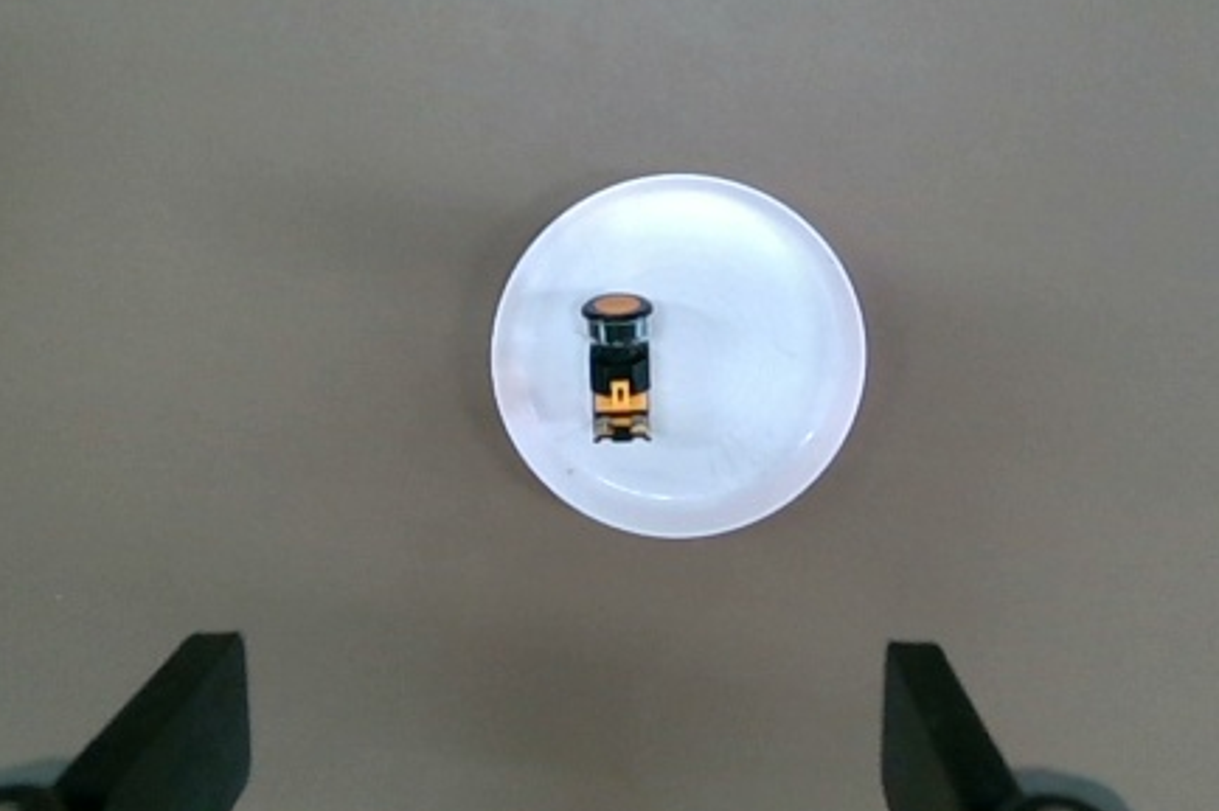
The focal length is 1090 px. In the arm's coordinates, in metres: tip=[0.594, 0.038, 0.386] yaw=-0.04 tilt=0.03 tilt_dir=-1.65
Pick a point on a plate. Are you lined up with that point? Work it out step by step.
Plate: pixel (756, 346)
Going straight down, the gripper lands at: (618, 283)
Gap right in the picture ≈ 0.069 m
Gap up in the picture ≈ -0.032 m
Picture right, in the arm's axes = (cos(yaw), sin(yaw)) = (cos(-0.04), sin(-0.04)) = (0.999, -0.040)
Picture up, in the arm's axes = (-sin(yaw), cos(yaw)) = (0.040, 0.999)
Move = gap right * picture right + gap up * picture up = 0.069 * (0.999, -0.040) + (-0.032) * (0.040, 0.999) = (0.068, -0.035) m
Target = tip + move = (0.594, 0.038) + (0.068, -0.035) = (0.662, 0.003) m
Length of the move = sqrt(0.068^2 + (-0.035)^2) = 0.076 m
Lined up (within 0.02 m)? 0.076 >= 0.02, so no
